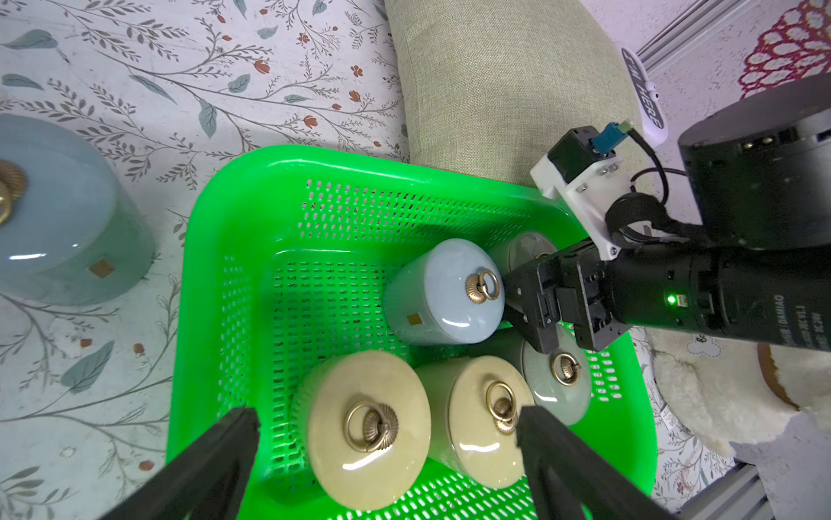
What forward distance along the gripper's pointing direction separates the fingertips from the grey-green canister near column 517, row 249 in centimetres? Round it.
19 cm

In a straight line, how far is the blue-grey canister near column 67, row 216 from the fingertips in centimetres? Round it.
18 cm

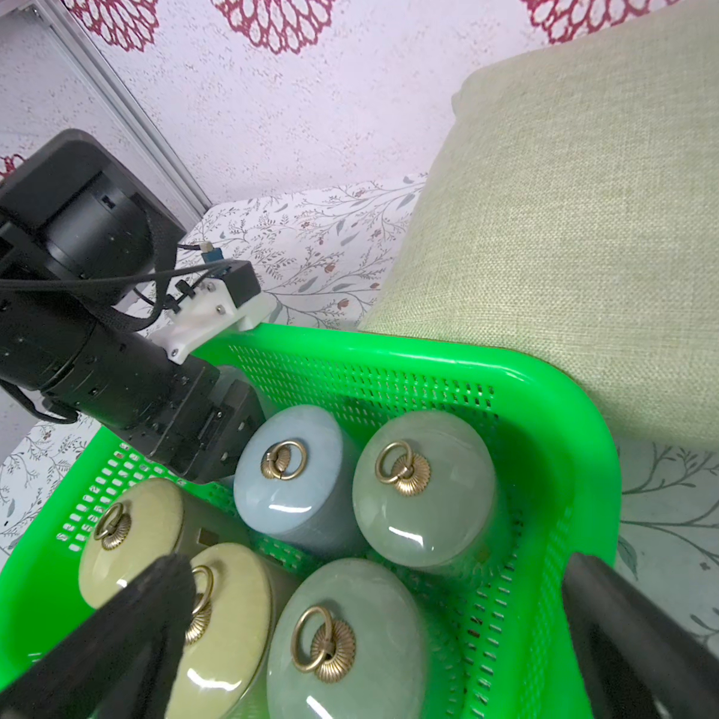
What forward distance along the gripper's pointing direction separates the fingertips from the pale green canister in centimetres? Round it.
4 cm

